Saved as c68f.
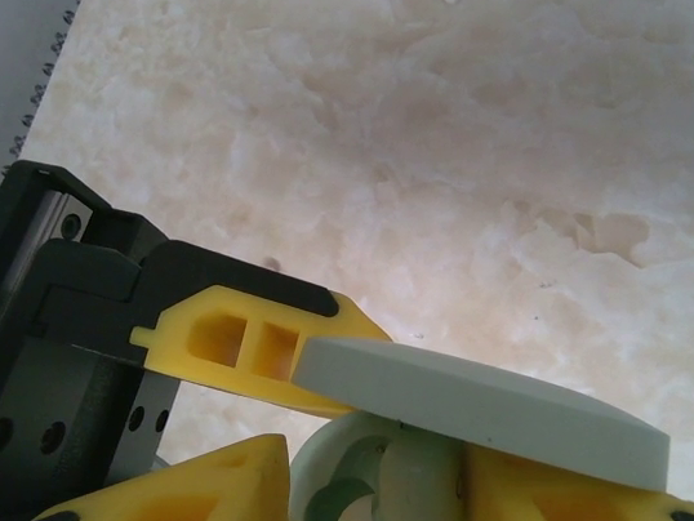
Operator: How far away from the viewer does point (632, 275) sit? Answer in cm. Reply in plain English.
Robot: It's roughly 27.5 cm from the lens.
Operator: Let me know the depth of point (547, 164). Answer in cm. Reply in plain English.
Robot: 30.1 cm or so.
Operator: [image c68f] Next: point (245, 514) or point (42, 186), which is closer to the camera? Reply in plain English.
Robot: Point (245, 514) sits closer.
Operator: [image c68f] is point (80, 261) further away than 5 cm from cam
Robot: yes
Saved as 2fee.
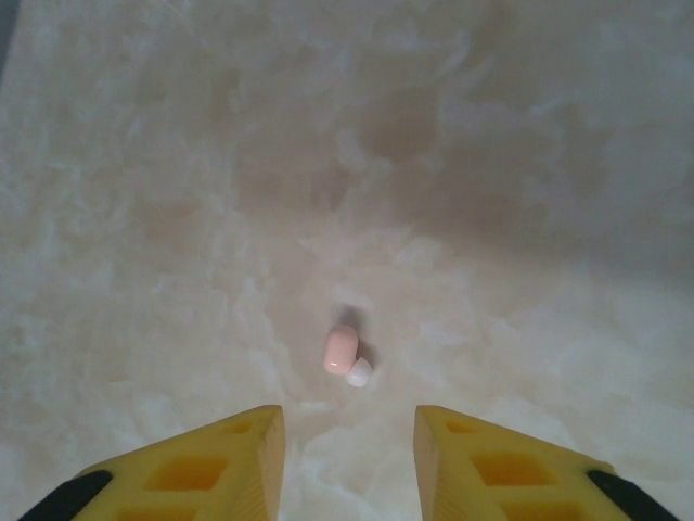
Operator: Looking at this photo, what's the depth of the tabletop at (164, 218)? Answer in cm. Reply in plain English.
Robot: Somewhere near 25.2 cm.
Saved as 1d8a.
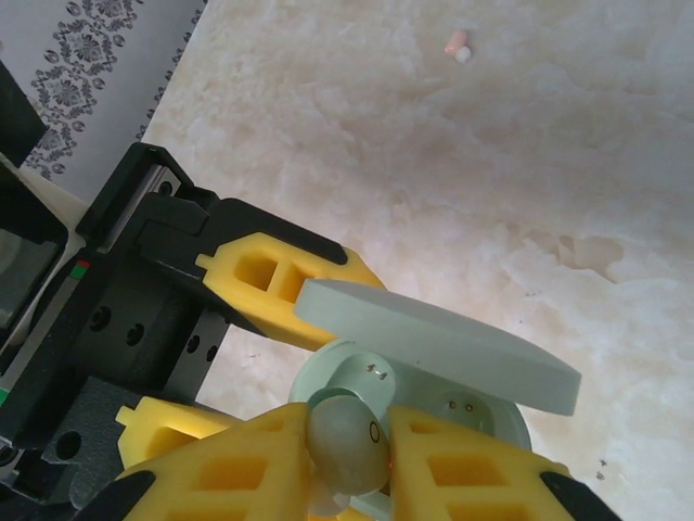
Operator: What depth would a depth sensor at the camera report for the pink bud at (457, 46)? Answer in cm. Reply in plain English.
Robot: It's roughly 34.4 cm from the lens.
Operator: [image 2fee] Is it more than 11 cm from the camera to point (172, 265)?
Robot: yes
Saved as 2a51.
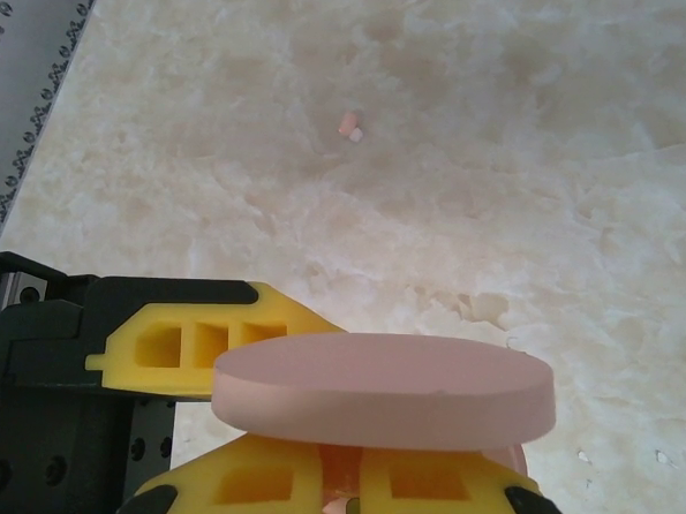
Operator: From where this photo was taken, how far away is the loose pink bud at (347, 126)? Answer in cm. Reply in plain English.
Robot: About 42.2 cm from the camera.
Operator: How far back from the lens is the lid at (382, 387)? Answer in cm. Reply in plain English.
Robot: It's 6.4 cm away.
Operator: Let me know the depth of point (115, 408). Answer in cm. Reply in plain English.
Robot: Looks like 13.1 cm.
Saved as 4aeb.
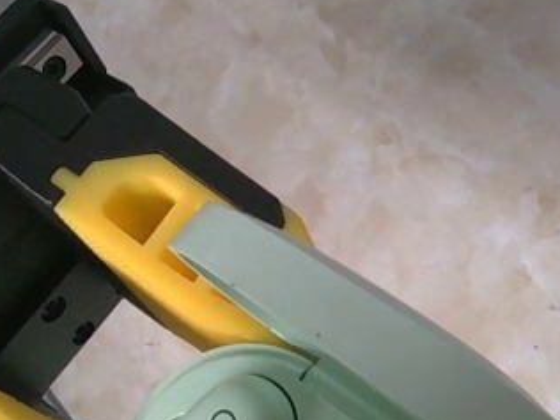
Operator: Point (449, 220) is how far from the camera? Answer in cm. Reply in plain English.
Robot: The camera is 35.0 cm from point (449, 220).
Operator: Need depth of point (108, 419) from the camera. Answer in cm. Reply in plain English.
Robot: It's roughly 43.9 cm from the lens.
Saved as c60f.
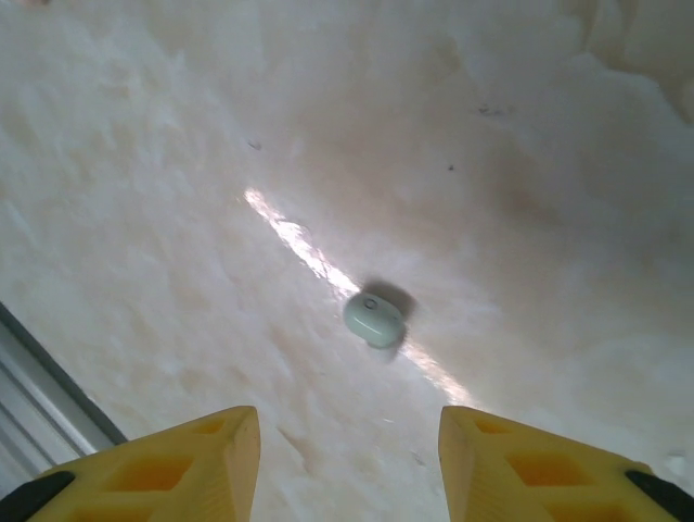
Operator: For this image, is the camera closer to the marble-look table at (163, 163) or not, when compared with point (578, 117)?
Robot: no
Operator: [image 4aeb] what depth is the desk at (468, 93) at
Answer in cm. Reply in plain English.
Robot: Approximately 36.2 cm.
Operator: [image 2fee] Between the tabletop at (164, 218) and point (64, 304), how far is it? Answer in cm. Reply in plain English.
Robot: Roughly 10.1 cm in a straight line.
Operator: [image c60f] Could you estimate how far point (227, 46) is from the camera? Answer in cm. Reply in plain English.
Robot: Its depth is about 15.3 cm.
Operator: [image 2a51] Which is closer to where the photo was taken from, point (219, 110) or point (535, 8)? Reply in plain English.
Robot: It looks like point (535, 8) is nearer.
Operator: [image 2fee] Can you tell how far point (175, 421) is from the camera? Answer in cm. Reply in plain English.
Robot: I'd say 23.1 cm.
